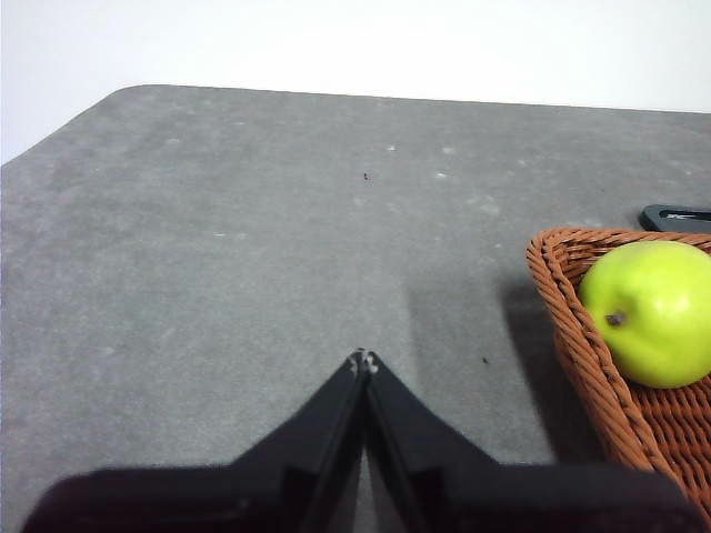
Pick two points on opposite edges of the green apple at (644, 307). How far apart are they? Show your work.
Actual size ≈ 7.0 cm
Opposite edges: (644, 241), (644, 384)
Apparent size = 384 - 241 = 143 px
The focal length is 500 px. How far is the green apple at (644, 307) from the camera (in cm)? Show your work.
Depth = focal length · actual size / apparent size = 500 · 7.0 / 143 = 24.5 cm
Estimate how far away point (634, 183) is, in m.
0.518
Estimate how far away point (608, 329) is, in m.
0.240
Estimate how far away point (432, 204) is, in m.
0.456
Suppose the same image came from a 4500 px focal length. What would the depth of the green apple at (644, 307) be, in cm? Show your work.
Depth = focal length · actual size / apparent size = 4500 · 7.0 / 143 = 220.3 cm
